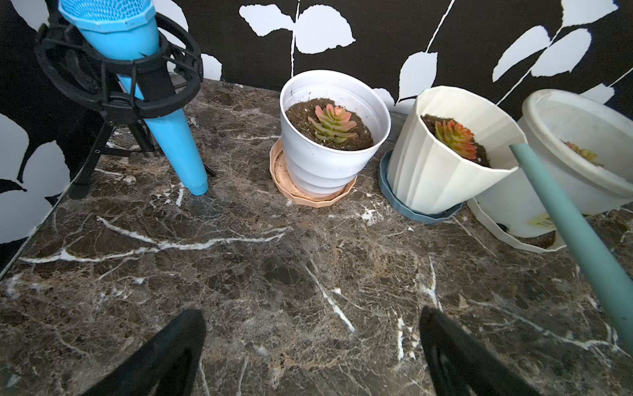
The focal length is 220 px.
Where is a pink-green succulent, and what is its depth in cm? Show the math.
Position in the image: (335, 125)
Opposite edges: (326, 106), (340, 143)
Span in the image = sqrt((340 - 326)^2 + (143 - 106)^2) = 40 px
Physical span ≈ 5.0 cm
Distance = focal length * physical span / span in the image = 220 * 5.0 / 40 = 27.5 cm
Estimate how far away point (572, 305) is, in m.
0.291
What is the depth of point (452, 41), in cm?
39.0
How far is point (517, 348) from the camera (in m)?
0.254
